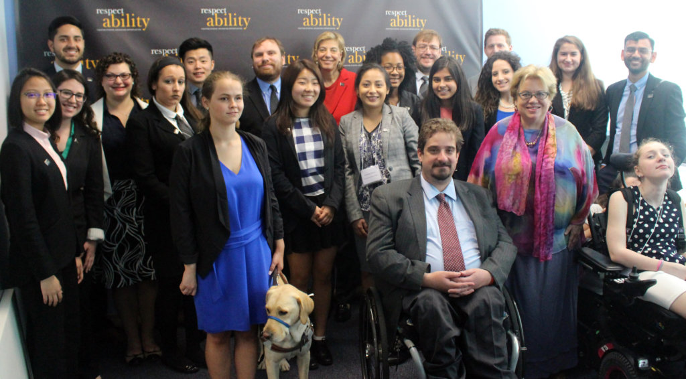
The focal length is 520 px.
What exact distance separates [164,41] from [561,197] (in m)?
3.15

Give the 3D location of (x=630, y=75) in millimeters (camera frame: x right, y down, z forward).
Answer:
(2069, -823, 3738)

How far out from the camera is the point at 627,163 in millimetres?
2855

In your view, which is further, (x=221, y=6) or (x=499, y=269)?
(x=221, y=6)

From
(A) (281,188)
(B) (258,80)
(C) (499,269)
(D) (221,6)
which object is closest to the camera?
(C) (499,269)

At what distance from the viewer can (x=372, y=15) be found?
4426mm

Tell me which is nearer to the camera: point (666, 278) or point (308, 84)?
point (666, 278)

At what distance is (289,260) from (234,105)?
3.64ft

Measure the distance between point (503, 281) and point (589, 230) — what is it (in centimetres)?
115

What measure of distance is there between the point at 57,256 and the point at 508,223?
229 cm

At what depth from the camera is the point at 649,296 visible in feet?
7.87

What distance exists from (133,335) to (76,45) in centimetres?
198

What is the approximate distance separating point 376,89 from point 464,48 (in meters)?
1.94

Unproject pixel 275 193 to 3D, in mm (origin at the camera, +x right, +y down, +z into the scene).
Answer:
(-362, 23, 2764)

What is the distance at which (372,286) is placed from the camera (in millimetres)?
2469

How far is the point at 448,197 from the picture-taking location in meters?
2.55

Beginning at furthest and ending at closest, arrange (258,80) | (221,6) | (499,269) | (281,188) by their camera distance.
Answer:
(221,6) > (258,80) > (281,188) > (499,269)

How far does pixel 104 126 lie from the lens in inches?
120

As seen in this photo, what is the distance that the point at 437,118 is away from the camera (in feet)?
8.41

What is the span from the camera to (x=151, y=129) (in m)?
2.84

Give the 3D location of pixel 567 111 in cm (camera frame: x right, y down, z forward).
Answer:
(158, -55, 364)

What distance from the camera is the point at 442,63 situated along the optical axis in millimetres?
3242
